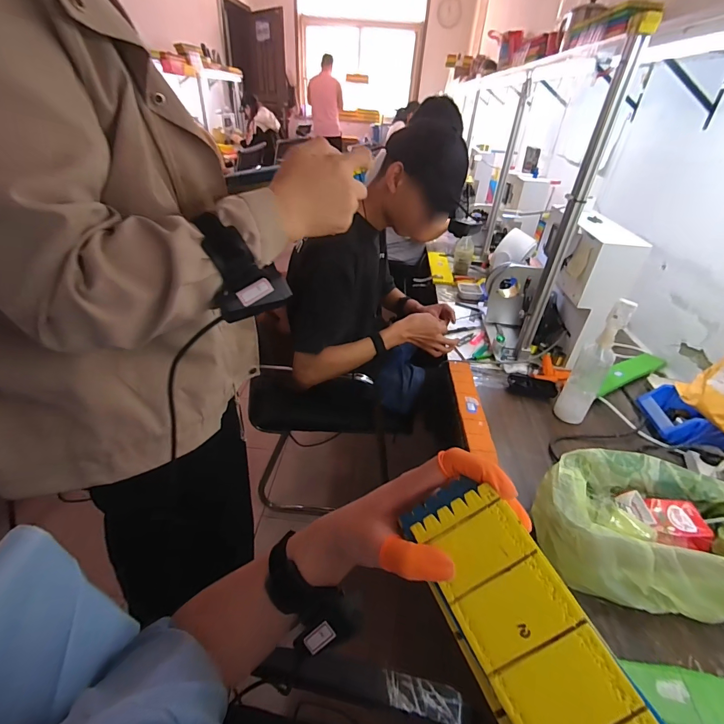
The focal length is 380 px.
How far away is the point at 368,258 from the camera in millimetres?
925

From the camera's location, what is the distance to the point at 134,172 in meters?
0.346

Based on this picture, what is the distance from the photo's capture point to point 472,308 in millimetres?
1249

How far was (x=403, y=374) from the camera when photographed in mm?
1116

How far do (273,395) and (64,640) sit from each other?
79.4 centimetres

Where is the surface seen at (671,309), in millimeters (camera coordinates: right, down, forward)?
(834, -141, 1018)

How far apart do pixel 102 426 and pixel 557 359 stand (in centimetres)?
97.8

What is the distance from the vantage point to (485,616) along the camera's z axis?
0.234 meters

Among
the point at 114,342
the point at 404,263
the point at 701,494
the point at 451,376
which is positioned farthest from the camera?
the point at 404,263

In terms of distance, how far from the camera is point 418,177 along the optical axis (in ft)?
2.722

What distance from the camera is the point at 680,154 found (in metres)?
1.047

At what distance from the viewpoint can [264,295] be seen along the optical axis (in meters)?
0.381

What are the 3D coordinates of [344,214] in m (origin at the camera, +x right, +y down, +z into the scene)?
(-0.020, -0.165, 0.421)

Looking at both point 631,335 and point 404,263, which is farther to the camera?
point 404,263

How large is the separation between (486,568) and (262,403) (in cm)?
94.0

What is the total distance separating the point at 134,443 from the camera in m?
0.433

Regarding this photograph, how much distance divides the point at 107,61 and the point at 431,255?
58.32 inches

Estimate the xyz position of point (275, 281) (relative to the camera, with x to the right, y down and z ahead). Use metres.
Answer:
(-0.089, -0.082, 0.387)

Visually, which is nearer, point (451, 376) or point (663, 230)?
point (451, 376)

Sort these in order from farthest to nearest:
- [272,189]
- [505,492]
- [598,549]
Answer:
1. [598,549]
2. [272,189]
3. [505,492]

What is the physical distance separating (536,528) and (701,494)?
0.239 metres

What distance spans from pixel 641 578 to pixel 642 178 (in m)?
1.213

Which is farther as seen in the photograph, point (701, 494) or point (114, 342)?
point (701, 494)
